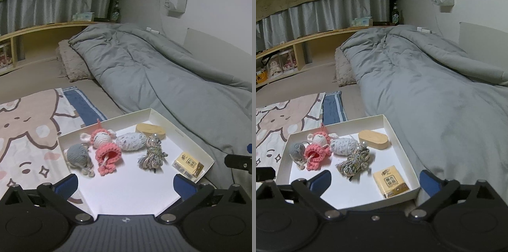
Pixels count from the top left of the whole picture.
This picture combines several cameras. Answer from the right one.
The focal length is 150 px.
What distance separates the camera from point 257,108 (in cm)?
64.0

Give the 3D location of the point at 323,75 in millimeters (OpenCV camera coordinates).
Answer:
(-429, -380, 982)

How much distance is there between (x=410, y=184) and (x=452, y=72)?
482 mm

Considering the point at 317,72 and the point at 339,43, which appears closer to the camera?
the point at 317,72

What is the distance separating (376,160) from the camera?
0.374 m

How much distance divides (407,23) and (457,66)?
0.982 metres

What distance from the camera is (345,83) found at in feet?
2.731

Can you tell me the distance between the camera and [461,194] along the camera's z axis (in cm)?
7.4

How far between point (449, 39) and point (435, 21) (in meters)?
0.214

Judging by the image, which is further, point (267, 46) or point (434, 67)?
point (267, 46)

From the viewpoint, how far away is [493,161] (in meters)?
0.192

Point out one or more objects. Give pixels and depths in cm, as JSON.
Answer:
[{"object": "white tray", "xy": [401, 157], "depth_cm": 34.8}, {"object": "rumpled grey duvet", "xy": [442, 93], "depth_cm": 36.8}, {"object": "cartoon-print blanket", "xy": [270, 124], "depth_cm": 52.7}]

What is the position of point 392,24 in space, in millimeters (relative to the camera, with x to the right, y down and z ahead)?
(108, -934, 1126)

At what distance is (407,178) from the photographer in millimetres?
317

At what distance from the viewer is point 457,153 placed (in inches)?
8.86

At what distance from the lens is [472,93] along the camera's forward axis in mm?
355

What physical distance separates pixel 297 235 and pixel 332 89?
2.790ft

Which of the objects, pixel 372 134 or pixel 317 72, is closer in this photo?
pixel 372 134
